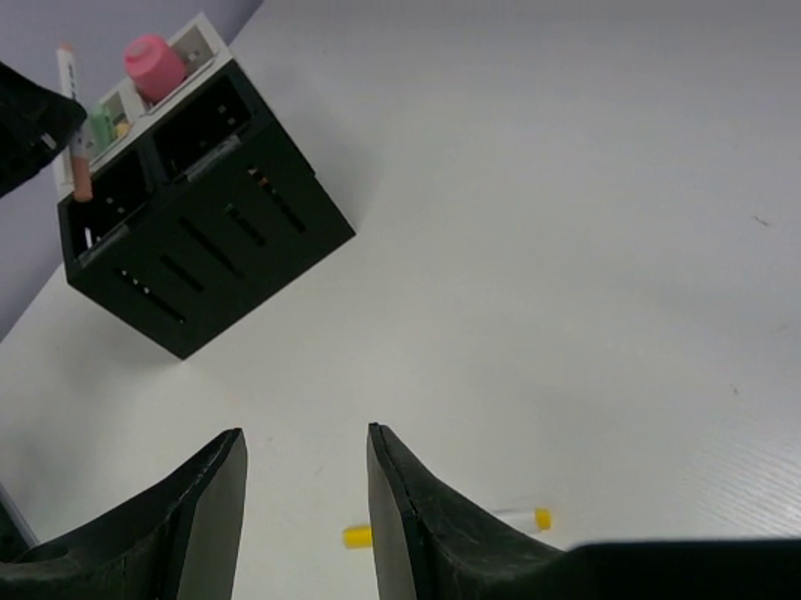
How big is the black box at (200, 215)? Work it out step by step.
Real size ≈ 18.4 cm
Endpoints: (89, 297), (294, 146)
Apparent size = sqrt((294 - 89)^2 + (297 - 146)^2) = 255 px
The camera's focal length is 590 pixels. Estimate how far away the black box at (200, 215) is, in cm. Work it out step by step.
Distance from the camera = focal length * real size / apparent size = 590 * 18.4 / 255 = 42.6 cm
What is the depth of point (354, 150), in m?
0.537
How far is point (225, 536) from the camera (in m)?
0.117
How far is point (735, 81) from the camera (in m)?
0.382
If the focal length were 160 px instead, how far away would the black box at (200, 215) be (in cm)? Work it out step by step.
Distance from the camera = focal length * real size / apparent size = 160 * 18.4 / 255 = 11.5 cm
